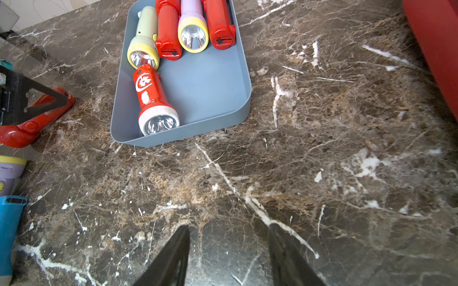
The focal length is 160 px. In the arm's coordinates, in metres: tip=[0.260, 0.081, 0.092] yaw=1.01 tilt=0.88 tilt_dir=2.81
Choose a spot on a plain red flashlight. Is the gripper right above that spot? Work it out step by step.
Plain red flashlight: at (172, 45)
Going straight down, the gripper lands at: (249, 224)
Error right in the picture ≈ -0.104 m
Error up in the picture ≈ 0.231 m
Picture right, in the arm's axes = (cos(yaw), sin(yaw)) = (cos(1.01), sin(1.01)) = (0.532, 0.847)
Picture up, in the arm's axes = (-sin(yaw), cos(yaw)) = (-0.847, 0.532)
Move = error right × picture right + error up × picture up = -0.104 × (0.532, 0.847) + 0.231 × (-0.847, 0.532) = (-0.251, 0.035) m
Goal = tip + move = (0.260, 0.081) + (-0.251, 0.035) = (0.009, 0.116) m
Length of the move = √((-0.251)² + 0.035²) = 0.253 m
Lined up (within 0.02 m)? 0.253 ≥ 0.02, so no
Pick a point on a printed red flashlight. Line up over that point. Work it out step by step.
Printed red flashlight: at (221, 30)
Going straight down, the gripper lands at: (249, 224)
Error right in the picture ≈ -0.024 m
Error up in the picture ≈ 0.232 m
Picture right, in the arm's axes = (cos(yaw), sin(yaw)) = (cos(1.01), sin(1.01)) = (0.532, 0.847)
Picture up, in the arm's axes = (-sin(yaw), cos(yaw)) = (-0.847, 0.532)
Move = error right × picture right + error up × picture up = -0.024 × (0.532, 0.847) + 0.232 × (-0.847, 0.532) = (-0.209, 0.103) m
Goal = tip + move = (0.260, 0.081) + (-0.209, 0.103) = (0.051, 0.184) m
Length of the move = √((-0.209)² + 0.103²) = 0.233 m
Lined up before moving (within 0.02 m)? 0.233 ≥ 0.02, so no
